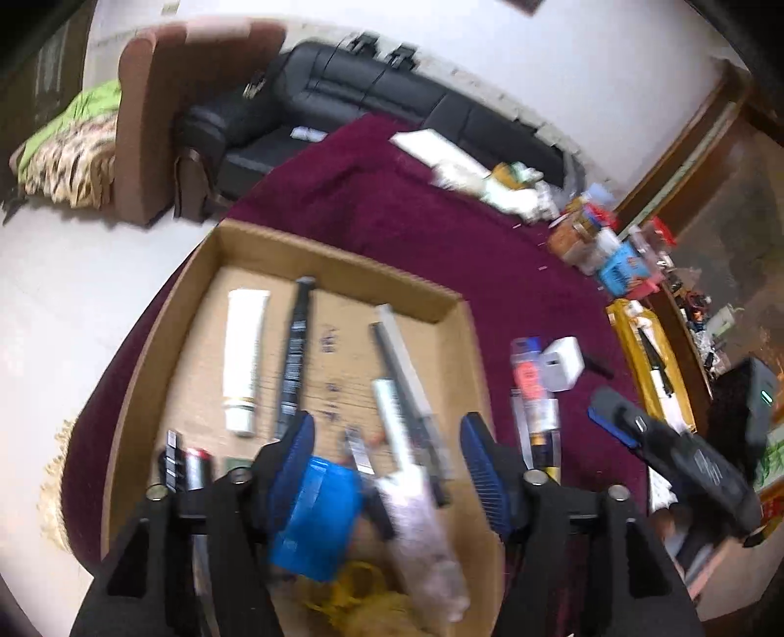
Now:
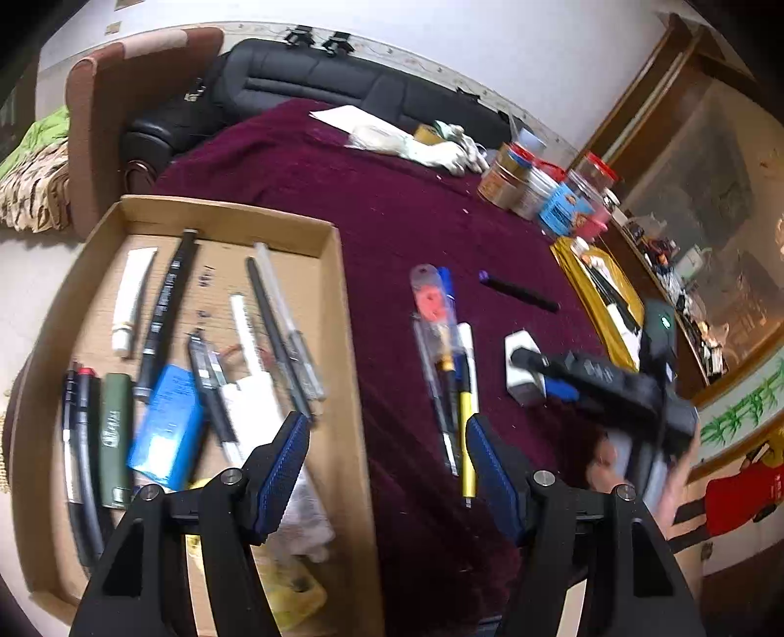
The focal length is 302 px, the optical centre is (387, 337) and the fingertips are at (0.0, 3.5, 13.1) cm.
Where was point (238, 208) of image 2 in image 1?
[366, 266]
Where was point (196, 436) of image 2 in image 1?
[348, 531]
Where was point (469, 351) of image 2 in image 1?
[556, 427]
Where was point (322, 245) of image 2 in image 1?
[444, 314]
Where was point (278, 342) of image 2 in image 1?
[413, 425]
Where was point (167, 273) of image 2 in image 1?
[288, 335]
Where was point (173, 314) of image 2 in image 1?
[301, 388]
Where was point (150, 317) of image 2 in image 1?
[275, 389]
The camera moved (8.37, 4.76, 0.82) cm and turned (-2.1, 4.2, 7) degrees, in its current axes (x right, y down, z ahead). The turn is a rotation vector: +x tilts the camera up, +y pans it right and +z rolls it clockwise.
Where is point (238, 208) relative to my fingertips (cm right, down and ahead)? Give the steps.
Same point in image 1: (366, 266)
Lens distortion: too large to triangulate
Estimated depth ≈ 20.5 cm
Right of the camera ≈ -12.0 cm
Down from the camera ≈ -10.5 cm
Offset = (right, down, depth) − fingertips = (-12.0, -10.5, 20.5) − (0.0, 3.5, 13.1) = (-12.0, -14.0, 7.4) cm
Would the fingertips close on that exact spot? no
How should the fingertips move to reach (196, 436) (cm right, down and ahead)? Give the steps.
Same point in image 1: (348, 531)
Lens distortion: too large to triangulate
Estimated depth ≈ 13.0 cm
Right of the camera ≈ -10.1 cm
Down from the camera ≈ 5.2 cm
Offset = (right, down, depth) − fingertips = (-10.1, 5.2, 13.0) − (0.0, 3.5, 13.1) = (-10.1, 1.7, -0.1) cm
Would the fingertips close on that exact spot? no
